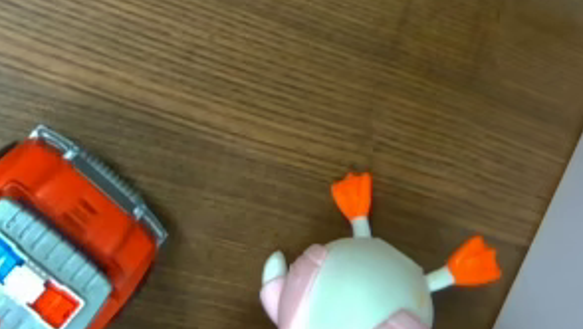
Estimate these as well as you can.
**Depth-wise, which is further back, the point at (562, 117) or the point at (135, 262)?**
The point at (562, 117)

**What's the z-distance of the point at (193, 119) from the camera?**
0.235 m

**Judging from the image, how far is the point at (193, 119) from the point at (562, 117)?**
0.157 m

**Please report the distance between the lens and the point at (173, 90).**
0.233 m

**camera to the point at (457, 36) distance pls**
0.265 m

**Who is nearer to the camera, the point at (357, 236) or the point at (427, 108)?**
The point at (357, 236)

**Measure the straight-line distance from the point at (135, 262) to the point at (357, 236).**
0.078 m

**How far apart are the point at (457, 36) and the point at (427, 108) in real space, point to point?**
0.032 m

